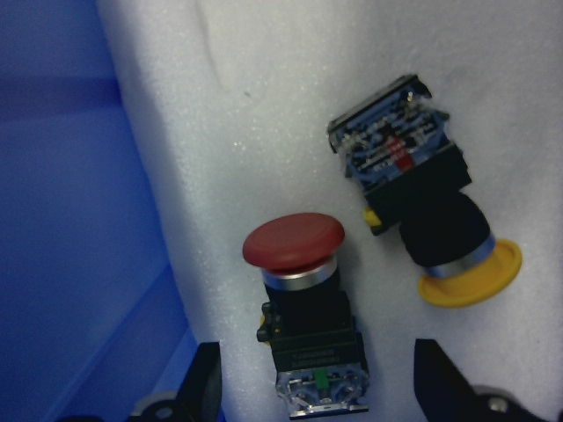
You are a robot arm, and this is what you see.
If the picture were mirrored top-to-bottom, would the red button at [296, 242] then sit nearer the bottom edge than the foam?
No
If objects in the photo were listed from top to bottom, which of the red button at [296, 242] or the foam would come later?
The red button
